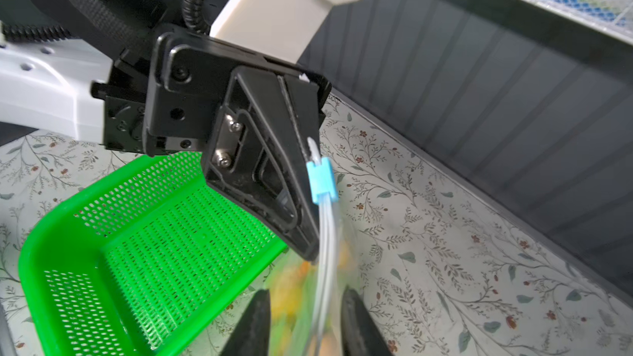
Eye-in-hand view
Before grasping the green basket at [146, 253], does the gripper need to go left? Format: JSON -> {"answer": true}
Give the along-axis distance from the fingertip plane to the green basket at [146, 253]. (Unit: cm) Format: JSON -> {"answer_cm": 25.7}
